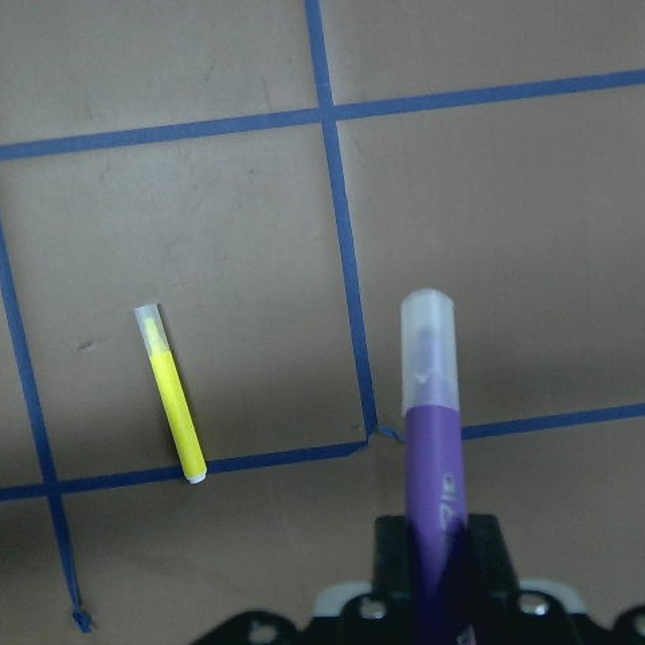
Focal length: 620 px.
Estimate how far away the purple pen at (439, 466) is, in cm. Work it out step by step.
True size ≈ 1.4 cm
Edges: (406, 469), (461, 465)
Size in pixels = √((461 - 406)² + (469 - 465)²) = 55 px
Depth = focal length × true size / size in pixels = 620 × 1.4 / 55 = 15.8 cm
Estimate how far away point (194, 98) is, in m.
0.42
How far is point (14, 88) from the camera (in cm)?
41.4
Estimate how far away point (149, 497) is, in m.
0.46
